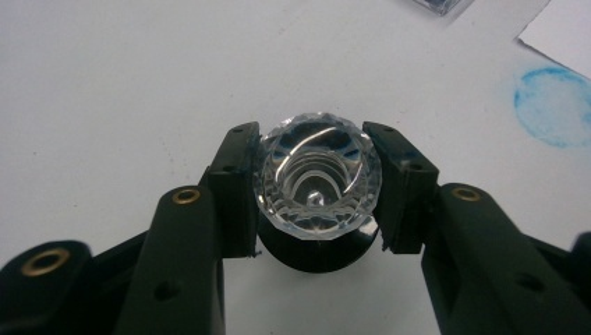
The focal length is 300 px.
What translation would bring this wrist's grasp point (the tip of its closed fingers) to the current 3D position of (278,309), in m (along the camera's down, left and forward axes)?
(0.071, 0.013, 0.035)

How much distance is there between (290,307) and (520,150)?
14.3cm

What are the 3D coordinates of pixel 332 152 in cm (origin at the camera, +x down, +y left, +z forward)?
(-0.5, -1.1, 9.0)

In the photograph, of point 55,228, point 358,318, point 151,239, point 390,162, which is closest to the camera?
point 151,239

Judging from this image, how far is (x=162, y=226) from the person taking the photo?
0.07 metres

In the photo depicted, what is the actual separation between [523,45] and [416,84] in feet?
0.23

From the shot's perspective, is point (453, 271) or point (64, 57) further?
point (64, 57)

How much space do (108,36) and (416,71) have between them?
21.4cm

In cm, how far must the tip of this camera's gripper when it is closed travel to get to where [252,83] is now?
10.0

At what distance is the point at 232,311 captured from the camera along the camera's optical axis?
0.14 m

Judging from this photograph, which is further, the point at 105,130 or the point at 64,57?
the point at 64,57

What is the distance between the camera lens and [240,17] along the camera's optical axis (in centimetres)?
20.9

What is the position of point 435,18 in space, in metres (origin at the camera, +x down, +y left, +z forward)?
(-0.095, -0.089, 0.191)

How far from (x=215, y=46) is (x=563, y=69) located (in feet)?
0.69

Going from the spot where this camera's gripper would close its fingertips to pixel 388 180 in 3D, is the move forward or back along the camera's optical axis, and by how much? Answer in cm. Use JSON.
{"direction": "back", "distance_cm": 1.9}

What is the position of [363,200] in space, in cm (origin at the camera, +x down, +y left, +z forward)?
(0.9, -1.9, 8.6)

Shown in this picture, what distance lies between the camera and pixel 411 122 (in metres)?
0.17

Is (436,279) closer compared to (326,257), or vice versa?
(436,279)

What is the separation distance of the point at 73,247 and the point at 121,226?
0.12m

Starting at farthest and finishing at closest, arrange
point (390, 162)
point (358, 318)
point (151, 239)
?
point (358, 318) > point (390, 162) > point (151, 239)

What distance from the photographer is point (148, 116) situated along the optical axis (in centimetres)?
18.9

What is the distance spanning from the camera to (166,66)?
20.1 cm

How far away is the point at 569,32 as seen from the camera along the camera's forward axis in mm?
177

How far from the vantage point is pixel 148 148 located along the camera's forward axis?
7.11 inches

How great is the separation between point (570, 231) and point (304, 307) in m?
0.13

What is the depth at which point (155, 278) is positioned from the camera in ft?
0.18

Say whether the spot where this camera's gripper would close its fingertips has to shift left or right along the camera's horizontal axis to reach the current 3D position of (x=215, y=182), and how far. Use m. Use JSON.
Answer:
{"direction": "left", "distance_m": 0.026}
